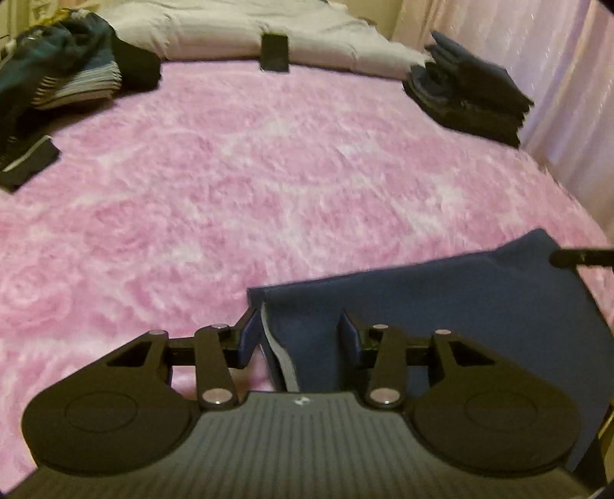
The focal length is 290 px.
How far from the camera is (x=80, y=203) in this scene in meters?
0.21

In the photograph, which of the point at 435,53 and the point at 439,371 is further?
the point at 435,53

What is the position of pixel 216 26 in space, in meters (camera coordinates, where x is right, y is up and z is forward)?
(-0.220, 0.567, 0.546)

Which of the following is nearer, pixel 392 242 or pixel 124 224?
pixel 124 224

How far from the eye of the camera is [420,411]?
0.163 ft

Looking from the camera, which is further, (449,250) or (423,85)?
(423,85)

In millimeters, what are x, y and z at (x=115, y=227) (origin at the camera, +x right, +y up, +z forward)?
(-159, 17, 205)

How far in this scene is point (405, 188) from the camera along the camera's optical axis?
0.34 metres

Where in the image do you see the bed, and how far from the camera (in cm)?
[268, 184], 28.4 cm

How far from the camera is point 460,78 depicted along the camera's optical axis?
0.52m

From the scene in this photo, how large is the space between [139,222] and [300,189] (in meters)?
0.16

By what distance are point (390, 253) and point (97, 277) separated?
24.5cm

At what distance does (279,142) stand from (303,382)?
11.74 inches

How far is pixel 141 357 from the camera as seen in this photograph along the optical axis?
77 mm

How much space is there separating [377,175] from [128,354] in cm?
33.1

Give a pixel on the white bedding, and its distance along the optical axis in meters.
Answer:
(230,23), 0.559 meters

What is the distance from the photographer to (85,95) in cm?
29.2

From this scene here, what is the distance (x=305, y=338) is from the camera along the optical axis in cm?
14.9

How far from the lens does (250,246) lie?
22.3 cm
